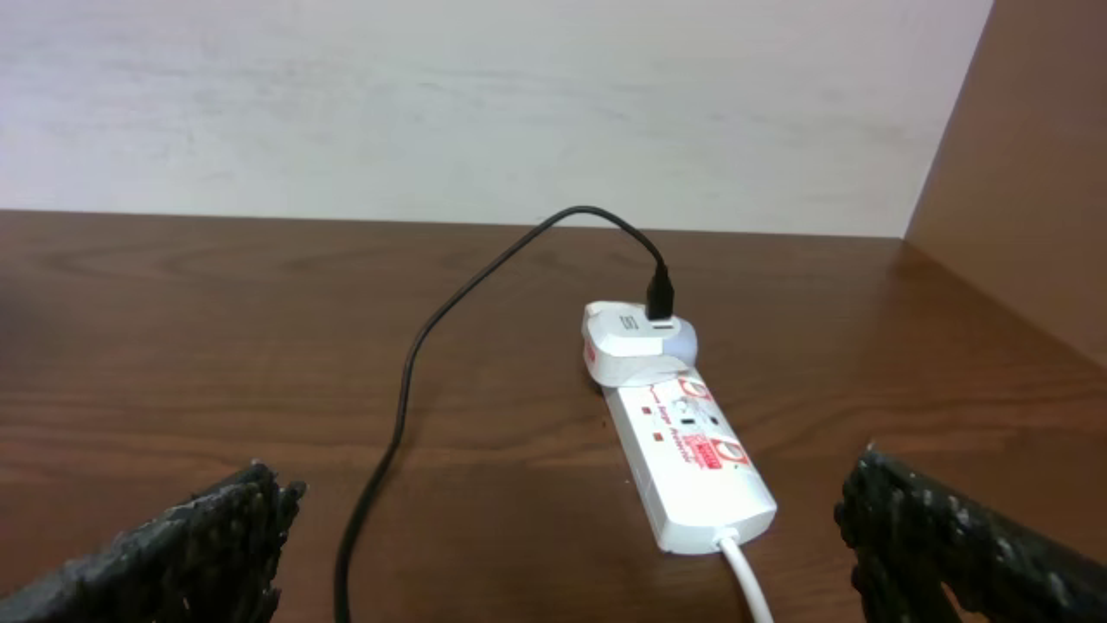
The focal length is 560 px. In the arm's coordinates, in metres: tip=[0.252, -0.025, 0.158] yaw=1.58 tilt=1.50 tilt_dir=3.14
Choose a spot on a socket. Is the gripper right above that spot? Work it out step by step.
Socket: at (692, 454)
Spot straight below the gripper: below the picture
Error right in the picture ≈ 0.086 m
Error up in the picture ≈ 0.158 m
Picture right, in the arm's axes = (cos(yaw), sin(yaw)) = (cos(1.58), sin(1.58)) = (-0.009, 1.000)
Picture up, in the arm's axes = (-sin(yaw), cos(yaw)) = (-1.000, -0.009)
Move = error right × picture right + error up × picture up = 0.086 × (-0.009, 1.000) + 0.158 × (-1.000, -0.009) = (-0.159, 0.085) m
New position = tip + move = (0.252, -0.025) + (-0.159, 0.085) = (0.093, 0.060) m
Length of the move = √((-0.159)² + 0.085²) = 0.180 m
Lined up (within 0.02 m)? 0.180 ≥ 0.02, so no
